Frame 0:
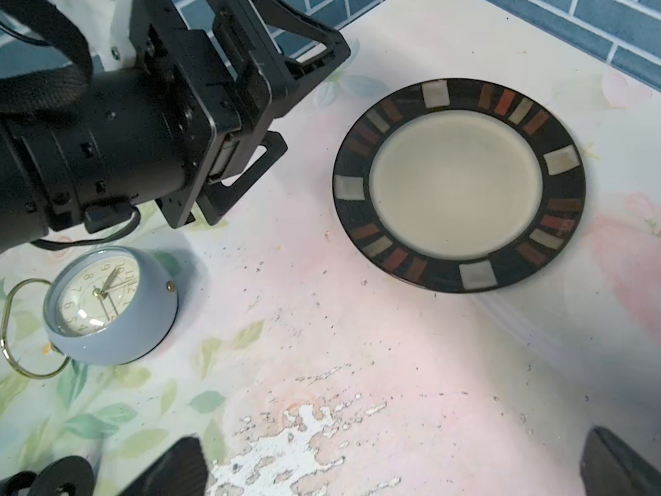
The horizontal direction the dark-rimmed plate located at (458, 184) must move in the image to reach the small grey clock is left.
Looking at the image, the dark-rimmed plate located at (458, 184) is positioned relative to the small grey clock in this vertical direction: up.
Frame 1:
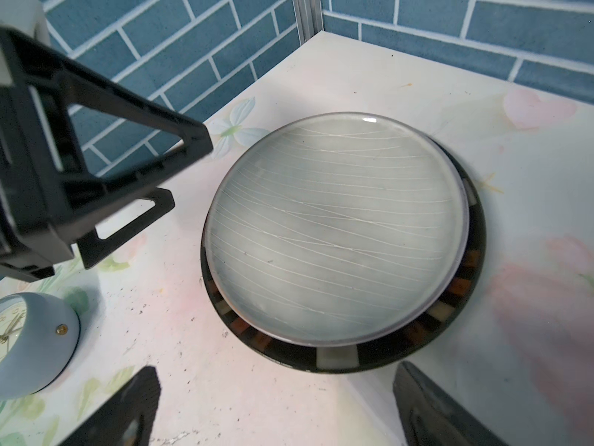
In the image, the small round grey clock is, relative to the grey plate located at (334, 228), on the left.
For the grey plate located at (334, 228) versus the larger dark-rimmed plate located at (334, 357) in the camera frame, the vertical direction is up.
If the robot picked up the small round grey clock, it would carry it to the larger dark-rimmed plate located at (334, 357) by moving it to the right in the frame.
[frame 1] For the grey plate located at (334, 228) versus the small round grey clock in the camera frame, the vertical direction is up.
